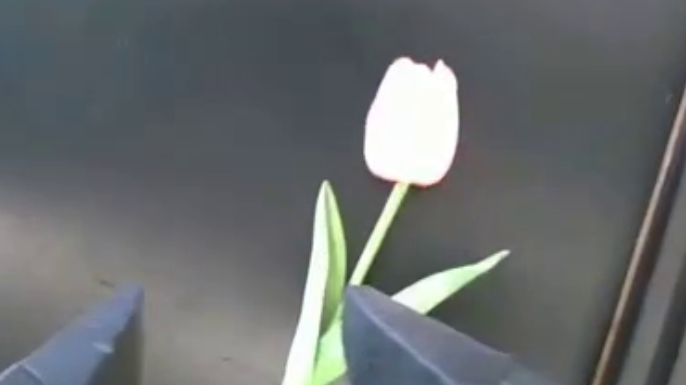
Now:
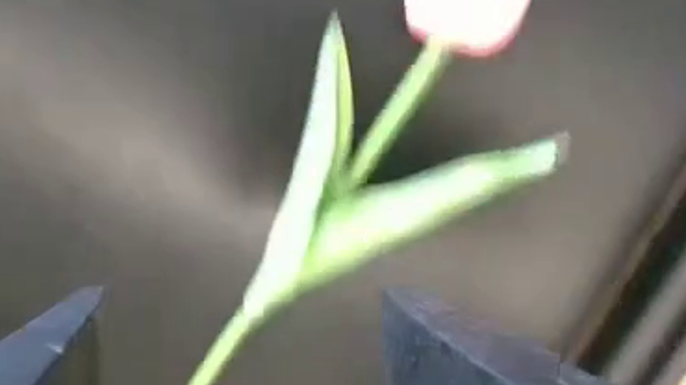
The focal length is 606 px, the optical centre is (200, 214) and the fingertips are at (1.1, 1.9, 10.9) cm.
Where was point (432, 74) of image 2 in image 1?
[398, 205]
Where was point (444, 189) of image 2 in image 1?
[417, 292]
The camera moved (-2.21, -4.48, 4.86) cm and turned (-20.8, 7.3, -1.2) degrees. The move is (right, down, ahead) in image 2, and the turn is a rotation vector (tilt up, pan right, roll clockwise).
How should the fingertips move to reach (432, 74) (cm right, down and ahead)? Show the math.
Match in image 1: (398, 205)
Lens distortion: small
Corrected for the turn = (398, 205) rotated by (20.8, -7.3, 1.2) degrees = (328, -19)
Parallax in x = 328 − 432 = -104 px
Pixels from centre = 328 − 200 = 128 px
Depth = (focal length × move right − pixels from centre × move ahead) / parallax = (606 × (-2.21) − 128 × 4.86) / (-104) = (-1339.26 − 622.08) / (-104) = -1961.34 / (-104) = 18.9 cm
Right of the camera = (x − centre x) × depth / focal length = (432 − 200) × 18.9 / 606 = 7.2 cm
Down from the camera = (y − centre y) × depth / focal length = (74 − 214) × 18.9 / 606 = -4.4 cm
Offset = (right, down, depth) − fingertips = (7.2, -4.4, 18.9) − (1.1, 1.9, 10.9) = (6.1, -6.3, 8.0) cm
If I closed now, would that point be between the fingertips? no
